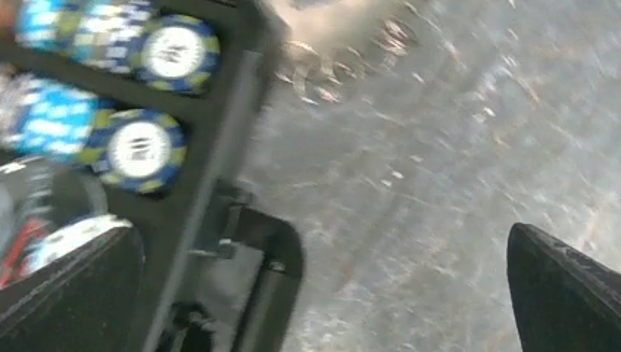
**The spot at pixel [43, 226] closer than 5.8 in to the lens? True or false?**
false

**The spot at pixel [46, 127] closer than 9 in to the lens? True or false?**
false

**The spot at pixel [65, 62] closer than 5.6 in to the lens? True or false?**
false

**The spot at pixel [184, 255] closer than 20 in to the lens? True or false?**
true

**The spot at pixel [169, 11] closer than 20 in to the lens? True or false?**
true

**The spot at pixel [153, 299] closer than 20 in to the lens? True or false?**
true

